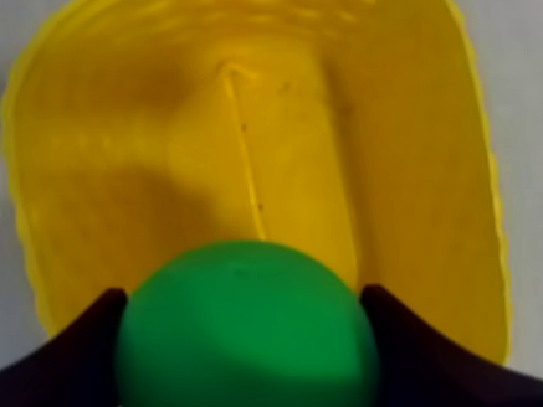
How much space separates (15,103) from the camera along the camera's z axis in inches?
6.51

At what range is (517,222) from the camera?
0.931 ft

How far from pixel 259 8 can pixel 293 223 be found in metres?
0.119

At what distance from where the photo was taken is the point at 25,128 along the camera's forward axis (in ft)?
0.573

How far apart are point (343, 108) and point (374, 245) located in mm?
78

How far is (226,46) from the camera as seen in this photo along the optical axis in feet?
0.816

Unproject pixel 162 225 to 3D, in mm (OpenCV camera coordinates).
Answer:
(-60, 12, 261)

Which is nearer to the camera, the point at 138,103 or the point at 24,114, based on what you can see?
the point at 24,114

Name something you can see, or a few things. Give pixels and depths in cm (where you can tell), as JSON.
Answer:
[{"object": "basket", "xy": [416, 165], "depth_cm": 22.0}, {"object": "pear", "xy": [247, 339]}]

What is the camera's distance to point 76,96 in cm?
19.9

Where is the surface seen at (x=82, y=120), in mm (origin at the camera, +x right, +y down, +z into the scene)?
(-88, -39, 210)

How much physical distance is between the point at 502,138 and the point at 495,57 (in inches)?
2.05

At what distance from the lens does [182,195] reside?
0.874 feet

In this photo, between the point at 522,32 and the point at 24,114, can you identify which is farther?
the point at 522,32

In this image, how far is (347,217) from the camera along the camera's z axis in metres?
0.269

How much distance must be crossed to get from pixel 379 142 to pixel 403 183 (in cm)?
2.7

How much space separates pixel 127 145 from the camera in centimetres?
24.4

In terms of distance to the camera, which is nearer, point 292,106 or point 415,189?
point 415,189
